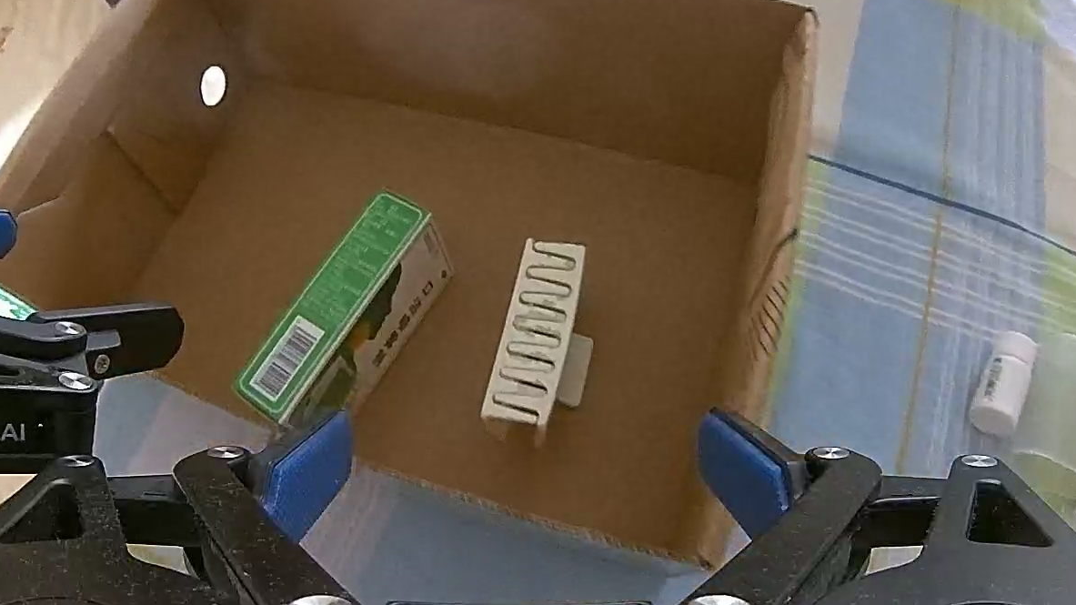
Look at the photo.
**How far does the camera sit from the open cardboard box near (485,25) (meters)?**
0.316 m

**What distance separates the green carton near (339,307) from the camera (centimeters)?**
28.3 cm

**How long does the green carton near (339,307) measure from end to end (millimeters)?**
114 mm

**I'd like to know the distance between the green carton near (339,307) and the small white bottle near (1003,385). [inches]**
12.3 in

